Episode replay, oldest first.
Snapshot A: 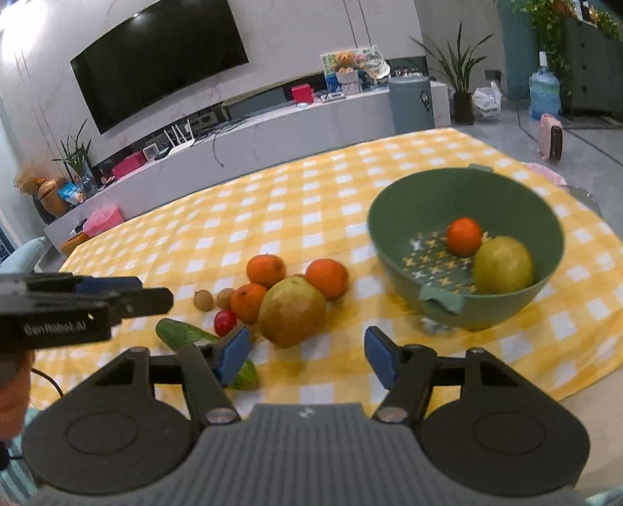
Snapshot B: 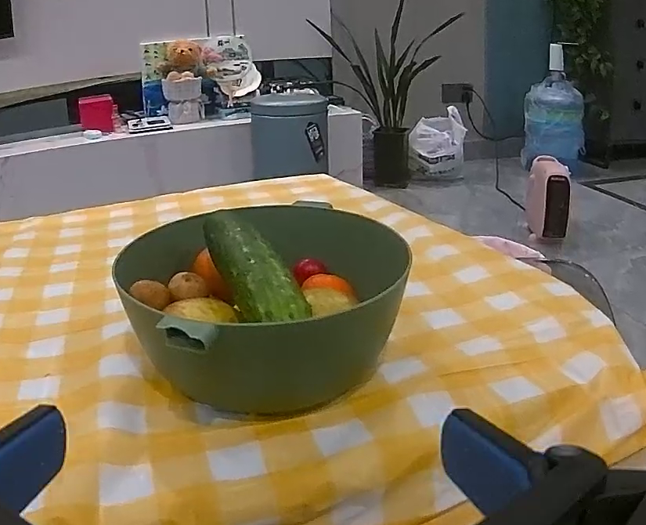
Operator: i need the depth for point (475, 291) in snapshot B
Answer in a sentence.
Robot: Looking through the camera, point (475, 291) in snapshot B is about 0.50 m away.
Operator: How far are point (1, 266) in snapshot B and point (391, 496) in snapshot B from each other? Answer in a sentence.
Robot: A straight line from point (1, 266) in snapshot B to point (391, 496) in snapshot B would be 0.49 m long.
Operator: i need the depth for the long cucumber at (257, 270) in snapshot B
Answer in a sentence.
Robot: The long cucumber at (257, 270) in snapshot B lies at roughly 0.35 m from the camera.
